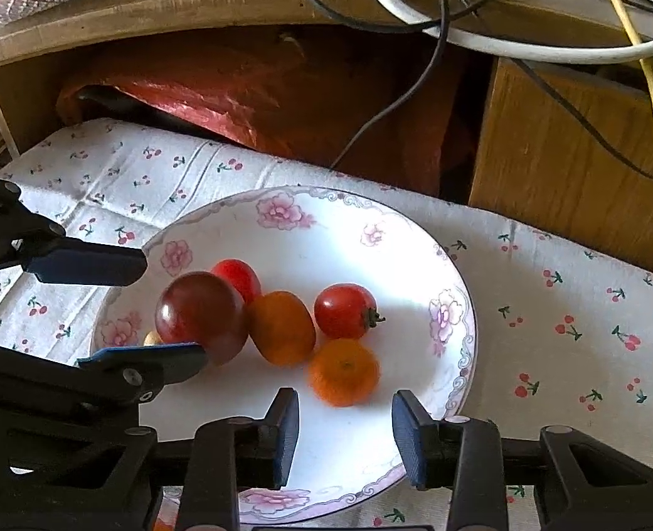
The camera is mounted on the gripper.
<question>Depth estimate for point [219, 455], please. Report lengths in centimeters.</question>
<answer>about 7.9 cm</answer>
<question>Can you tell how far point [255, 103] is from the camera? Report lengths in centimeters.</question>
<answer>about 32.5 cm</answer>
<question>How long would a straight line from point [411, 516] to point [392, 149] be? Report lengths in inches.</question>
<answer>about 11.4 in</answer>
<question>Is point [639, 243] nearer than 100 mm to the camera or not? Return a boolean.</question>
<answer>false</answer>
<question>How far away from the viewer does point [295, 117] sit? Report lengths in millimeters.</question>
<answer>about 335 mm</answer>
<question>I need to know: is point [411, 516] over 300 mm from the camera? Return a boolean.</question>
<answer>false</answer>
